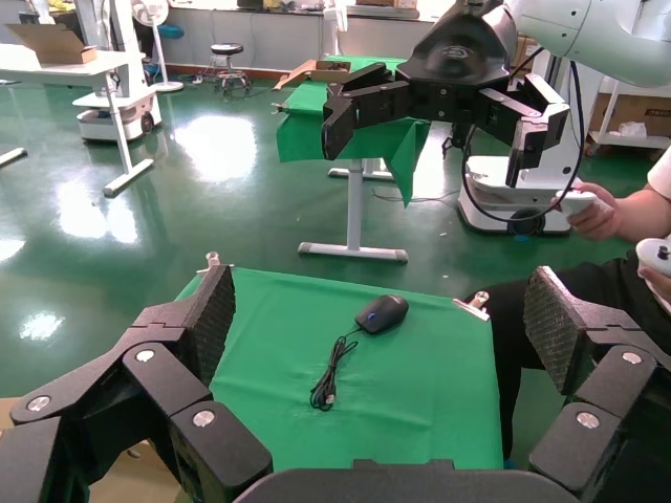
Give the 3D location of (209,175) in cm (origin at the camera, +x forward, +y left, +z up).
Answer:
(330.6, 90.1, 54.4)

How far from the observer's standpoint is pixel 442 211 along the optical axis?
2.83m

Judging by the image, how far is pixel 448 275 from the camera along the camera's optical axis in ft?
7.42

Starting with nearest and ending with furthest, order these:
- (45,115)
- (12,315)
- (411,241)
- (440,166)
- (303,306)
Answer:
(303,306)
(12,315)
(411,241)
(440,166)
(45,115)

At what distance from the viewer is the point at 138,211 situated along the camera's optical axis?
9.304 ft

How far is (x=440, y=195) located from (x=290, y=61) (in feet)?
11.76

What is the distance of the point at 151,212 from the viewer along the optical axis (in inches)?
111.73

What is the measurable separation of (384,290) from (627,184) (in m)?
3.04

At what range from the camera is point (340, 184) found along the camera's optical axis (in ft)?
10.46

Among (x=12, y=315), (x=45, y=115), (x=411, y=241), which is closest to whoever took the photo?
(x=12, y=315)

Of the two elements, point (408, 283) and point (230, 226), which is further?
point (230, 226)

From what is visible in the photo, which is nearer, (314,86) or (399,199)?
(314,86)

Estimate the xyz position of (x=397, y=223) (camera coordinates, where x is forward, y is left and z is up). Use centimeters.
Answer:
(268.1, -36.9, 16.3)

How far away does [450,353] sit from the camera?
775 millimetres

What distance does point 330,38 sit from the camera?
5443mm

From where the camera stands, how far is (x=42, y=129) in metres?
4.03

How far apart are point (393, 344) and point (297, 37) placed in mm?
5536

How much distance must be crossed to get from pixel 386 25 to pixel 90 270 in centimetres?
439.5

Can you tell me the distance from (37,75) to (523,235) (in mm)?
2907

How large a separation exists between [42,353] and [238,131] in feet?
8.93

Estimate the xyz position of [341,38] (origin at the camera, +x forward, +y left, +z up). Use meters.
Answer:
(5.400, -0.072, 2.521)

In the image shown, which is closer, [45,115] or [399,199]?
[399,199]

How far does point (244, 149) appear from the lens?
3.74 m
